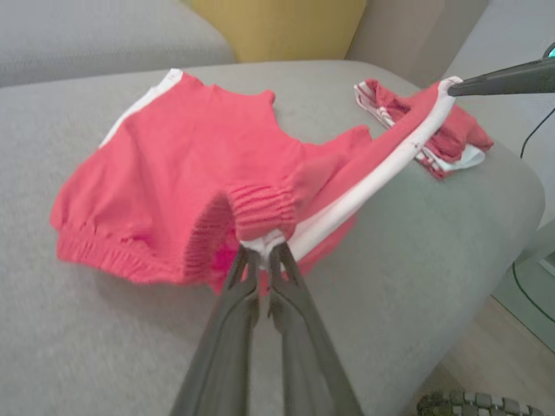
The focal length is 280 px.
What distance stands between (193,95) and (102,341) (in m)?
0.28

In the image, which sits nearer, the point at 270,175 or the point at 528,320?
the point at 270,175

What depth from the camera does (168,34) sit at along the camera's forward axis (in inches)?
22.37

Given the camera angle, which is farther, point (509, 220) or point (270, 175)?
point (509, 220)

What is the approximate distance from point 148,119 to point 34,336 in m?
0.22

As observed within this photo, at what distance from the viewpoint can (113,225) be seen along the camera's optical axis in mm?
186

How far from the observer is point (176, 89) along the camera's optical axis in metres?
0.34

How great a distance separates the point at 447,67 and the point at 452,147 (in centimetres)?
69.5

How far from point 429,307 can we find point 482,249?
13.3cm

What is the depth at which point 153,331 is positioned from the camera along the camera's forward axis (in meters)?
0.17

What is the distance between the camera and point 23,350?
0.14 meters

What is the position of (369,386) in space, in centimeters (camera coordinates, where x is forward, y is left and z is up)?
(20.2, -6.7, -13.1)

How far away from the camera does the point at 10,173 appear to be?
214 millimetres

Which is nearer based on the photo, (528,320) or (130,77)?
(130,77)

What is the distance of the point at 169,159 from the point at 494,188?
1.472ft

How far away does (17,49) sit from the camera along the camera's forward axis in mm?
413

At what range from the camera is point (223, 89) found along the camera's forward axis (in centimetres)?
36.6

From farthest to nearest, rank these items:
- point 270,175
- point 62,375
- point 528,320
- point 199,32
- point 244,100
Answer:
point 528,320
point 199,32
point 244,100
point 270,175
point 62,375

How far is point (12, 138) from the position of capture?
240mm

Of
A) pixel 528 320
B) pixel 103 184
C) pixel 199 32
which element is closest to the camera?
pixel 103 184

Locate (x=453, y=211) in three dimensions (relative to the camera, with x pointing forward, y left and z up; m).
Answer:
(0.354, -0.216, -0.004)

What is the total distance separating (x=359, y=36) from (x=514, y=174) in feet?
1.79

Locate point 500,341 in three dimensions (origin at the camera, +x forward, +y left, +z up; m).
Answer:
(0.740, -0.593, -0.354)
